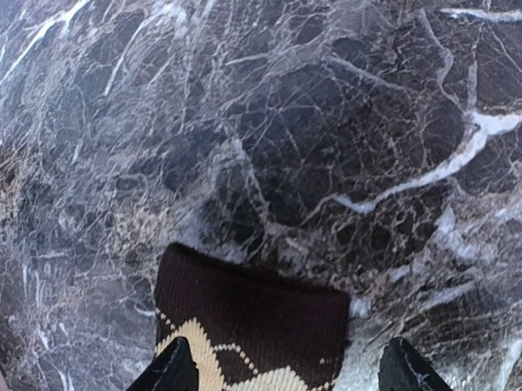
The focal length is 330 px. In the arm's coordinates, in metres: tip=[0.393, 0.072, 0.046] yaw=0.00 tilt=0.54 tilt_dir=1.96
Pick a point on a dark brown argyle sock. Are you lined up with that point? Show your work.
Dark brown argyle sock: at (264, 332)
Spot straight below the gripper: (310, 305)
Error right in the image ~ -0.016 m
Error up in the image ~ -0.010 m
Image right, in the arm's axes = (cos(yaw), sin(yaw)) = (cos(0.00), sin(0.00)) = (1.000, 0.000)
Image up, in the arm's axes = (-sin(yaw), cos(yaw)) = (0.000, 1.000)
Move = error right * image right + error up * image up = -0.016 * (1.000, 0.000) + (-0.010) * (0.000, 1.000) = (-0.016, -0.010) m
Goal = tip + move = (0.393, 0.072) + (-0.016, -0.010) = (0.377, 0.062) m
Distance to move = sqrt((-0.016)**2 + (-0.010)**2) = 0.019 m
Lined up (within 0.02 m)? 0.019 < 0.02, so yes
